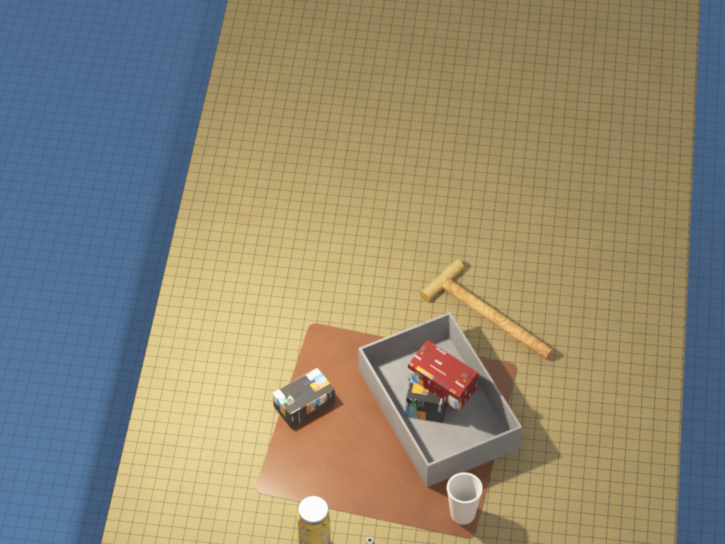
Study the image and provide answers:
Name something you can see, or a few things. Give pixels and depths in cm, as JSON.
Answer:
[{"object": "cup", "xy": [464, 496], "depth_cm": 395.4}, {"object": "box", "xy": [304, 398], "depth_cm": 406.2}]

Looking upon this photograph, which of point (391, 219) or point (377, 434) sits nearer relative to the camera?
point (377, 434)

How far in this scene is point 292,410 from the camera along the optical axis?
159.28 inches

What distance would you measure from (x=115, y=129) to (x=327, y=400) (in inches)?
62.99

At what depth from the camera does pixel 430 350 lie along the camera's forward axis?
4021 millimetres

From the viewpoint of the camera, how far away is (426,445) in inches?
159.44

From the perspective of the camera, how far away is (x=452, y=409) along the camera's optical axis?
4101mm

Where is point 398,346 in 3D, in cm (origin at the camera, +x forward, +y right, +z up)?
(415.6, 7.2, -14.7)

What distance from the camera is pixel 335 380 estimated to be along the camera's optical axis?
414.6cm

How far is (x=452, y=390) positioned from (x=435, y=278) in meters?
0.361

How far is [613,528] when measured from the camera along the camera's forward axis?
12.937 ft

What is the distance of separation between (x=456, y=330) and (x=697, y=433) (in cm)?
97.8

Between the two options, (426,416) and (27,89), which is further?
(27,89)

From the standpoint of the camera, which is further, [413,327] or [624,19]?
[624,19]

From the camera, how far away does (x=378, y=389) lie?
4074 mm

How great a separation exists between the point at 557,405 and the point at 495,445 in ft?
0.611

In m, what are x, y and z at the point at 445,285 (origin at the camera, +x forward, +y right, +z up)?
(4.262, 0.168, -0.028)

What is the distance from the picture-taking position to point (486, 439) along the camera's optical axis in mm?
4058
